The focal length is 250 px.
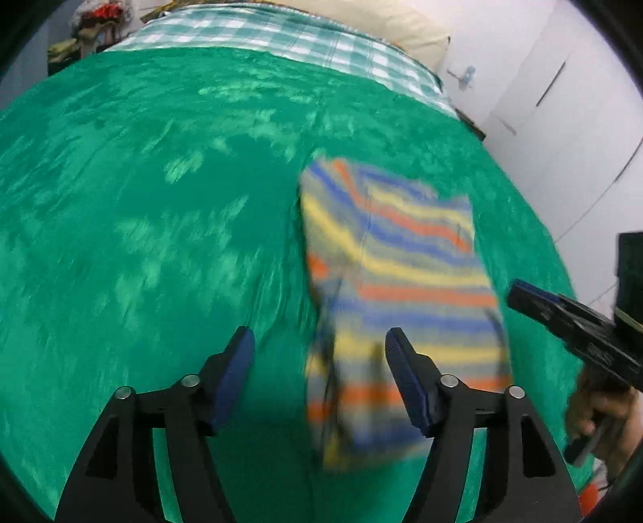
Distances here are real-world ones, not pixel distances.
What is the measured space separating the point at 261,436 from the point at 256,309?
0.249 ft

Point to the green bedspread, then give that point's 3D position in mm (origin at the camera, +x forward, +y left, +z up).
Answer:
[140,225], at (145, 128, 30)

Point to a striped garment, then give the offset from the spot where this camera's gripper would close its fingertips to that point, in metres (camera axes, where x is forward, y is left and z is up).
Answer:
(397, 290), offset (0.048, -0.061, 0.016)

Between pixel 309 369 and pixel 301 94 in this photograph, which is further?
pixel 301 94

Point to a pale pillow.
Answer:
[406, 28]

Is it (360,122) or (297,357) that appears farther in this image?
(360,122)

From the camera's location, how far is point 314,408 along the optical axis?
124mm

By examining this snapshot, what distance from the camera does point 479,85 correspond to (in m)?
1.205

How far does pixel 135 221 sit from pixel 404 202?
25.4cm

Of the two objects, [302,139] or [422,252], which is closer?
[422,252]

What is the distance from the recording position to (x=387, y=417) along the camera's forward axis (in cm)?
12.5

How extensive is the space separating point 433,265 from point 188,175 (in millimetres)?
232

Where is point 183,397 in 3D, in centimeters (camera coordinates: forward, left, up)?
(6.4, 4.4, -4.3)

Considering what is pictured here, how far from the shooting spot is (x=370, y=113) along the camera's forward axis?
42.0cm

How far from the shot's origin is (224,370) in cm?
8.2

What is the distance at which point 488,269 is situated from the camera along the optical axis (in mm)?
254

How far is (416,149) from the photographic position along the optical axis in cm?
38.4

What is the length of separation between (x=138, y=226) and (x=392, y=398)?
0.681 ft

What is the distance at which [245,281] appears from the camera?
0.153m

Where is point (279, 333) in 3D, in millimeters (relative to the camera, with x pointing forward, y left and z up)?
(142, 22, -40)
